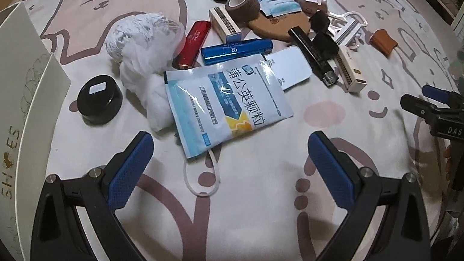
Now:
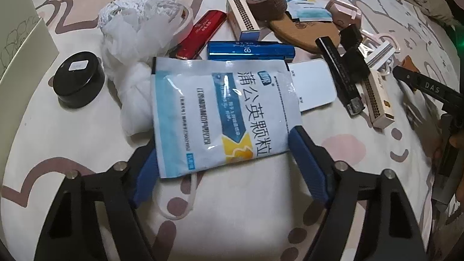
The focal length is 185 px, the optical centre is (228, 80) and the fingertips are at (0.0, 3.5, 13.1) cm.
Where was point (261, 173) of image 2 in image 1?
[263, 140]
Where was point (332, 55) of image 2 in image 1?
[303, 41]
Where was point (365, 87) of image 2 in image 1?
[337, 61]
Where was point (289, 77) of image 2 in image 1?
[268, 65]
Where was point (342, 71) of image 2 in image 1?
[313, 52]
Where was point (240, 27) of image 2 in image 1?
[225, 32]
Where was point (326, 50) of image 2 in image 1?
[297, 38]
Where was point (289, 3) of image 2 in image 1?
[261, 2]
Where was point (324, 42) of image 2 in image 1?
[295, 32]
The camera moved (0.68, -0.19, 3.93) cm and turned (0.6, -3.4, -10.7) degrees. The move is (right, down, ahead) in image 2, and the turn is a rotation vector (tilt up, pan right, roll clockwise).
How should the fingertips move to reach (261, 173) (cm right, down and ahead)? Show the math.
Same point in image 1: (263, 140)
Lens distortion: too large to triangulate
Depth ≈ 10.5 cm
Right of the camera ≈ 2.1 cm
Down from the camera ≈ 5.9 cm
From the fingertips = (right, down, depth) - fingertips = (2.1, 5.9, 10.5) - (0.0, 3.5, 13.1) = (2.1, 2.4, -2.6) cm
Would closing now pinch that exact spot? maybe
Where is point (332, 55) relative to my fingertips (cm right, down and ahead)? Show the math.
Same point in image 1: (303, 41)
Lens distortion: too large to triangulate
Depth ≈ 15.2 cm
Right of the camera ≈ 9.7 cm
Down from the camera ≈ -2.3 cm
From the fingertips = (right, down, depth) - fingertips = (9.7, -2.3, 15.2) - (0.0, 3.5, 13.1) = (9.7, -5.8, 2.1) cm
Would closing now pinch that exact spot? no
